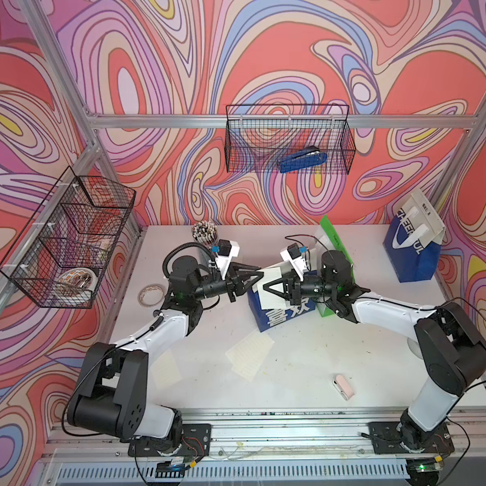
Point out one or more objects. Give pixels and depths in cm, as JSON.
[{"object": "blue stapler in basket", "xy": [311, 156], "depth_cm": 90.5}, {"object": "dark blue paper bag", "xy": [409, 256], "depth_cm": 95.8}, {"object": "aluminium base rail", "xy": [293, 446], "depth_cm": 74.3}]
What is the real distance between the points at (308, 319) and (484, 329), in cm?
53.8
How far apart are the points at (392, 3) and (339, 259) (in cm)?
64.1
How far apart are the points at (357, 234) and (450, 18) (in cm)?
71.2
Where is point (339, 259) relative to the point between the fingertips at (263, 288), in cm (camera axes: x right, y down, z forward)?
18.0, -7.9, -9.6
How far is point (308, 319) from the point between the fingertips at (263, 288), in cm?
23.4
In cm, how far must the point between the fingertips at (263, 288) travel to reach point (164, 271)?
27.0
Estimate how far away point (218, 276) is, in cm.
72.9
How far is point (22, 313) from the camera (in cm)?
69.0
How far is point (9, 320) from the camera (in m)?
0.657
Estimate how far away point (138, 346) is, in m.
0.487
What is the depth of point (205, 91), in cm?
86.9
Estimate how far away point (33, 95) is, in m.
0.719
